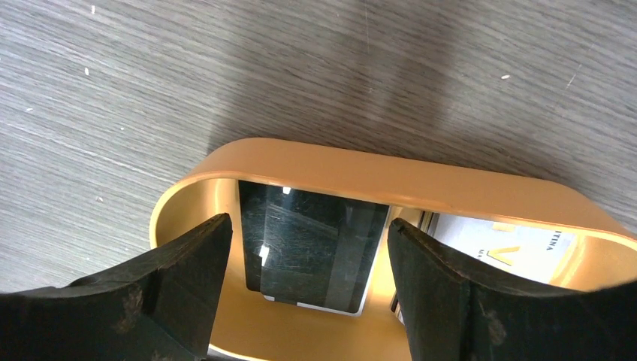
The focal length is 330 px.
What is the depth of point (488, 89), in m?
0.123
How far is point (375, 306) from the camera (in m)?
0.177
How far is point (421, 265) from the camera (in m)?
0.105
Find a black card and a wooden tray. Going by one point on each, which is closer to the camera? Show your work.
Black card: at (312, 252), depth ≈ 16.0 cm
Wooden tray: at (338, 165), depth ≈ 12.0 cm
Comparison: 12.0 < 16.0
Closer: wooden tray
